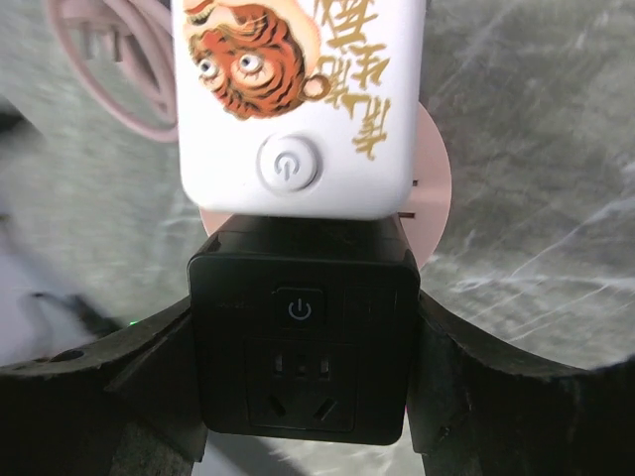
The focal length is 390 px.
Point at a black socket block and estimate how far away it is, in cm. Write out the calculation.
Pixel: (303, 387)
Edges: (192, 326), (414, 334)
Span in the image = √((414 - 192)² + (334 - 326)²) = 222 px
Physical span ≈ 5.8 cm
Distance from the camera = focal length × physical span / span in the image = 390 × 5.8 / 222 = 10.2 cm
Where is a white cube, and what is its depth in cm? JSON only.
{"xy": [298, 99], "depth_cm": 8.6}
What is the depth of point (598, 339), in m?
0.168
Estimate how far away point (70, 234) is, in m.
0.448
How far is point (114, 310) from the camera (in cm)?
48.7
